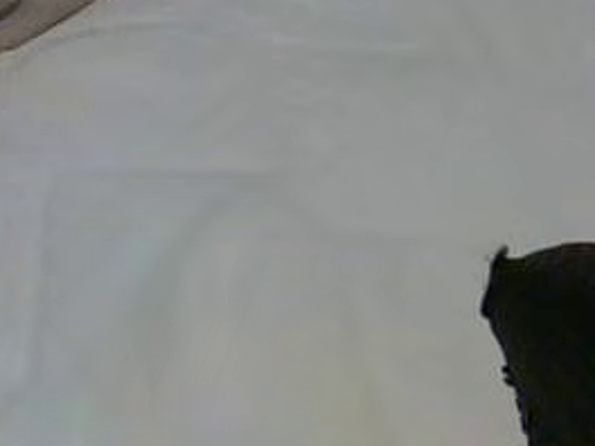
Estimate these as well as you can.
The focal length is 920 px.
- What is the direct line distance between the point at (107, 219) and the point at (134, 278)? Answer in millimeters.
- 29 mm
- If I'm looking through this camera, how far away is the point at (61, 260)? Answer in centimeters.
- 29.2 cm
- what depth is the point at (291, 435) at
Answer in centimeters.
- 25.6 cm
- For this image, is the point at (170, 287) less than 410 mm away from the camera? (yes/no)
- Yes
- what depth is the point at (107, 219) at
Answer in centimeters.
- 30.7 cm
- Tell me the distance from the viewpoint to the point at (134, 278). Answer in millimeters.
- 290 mm
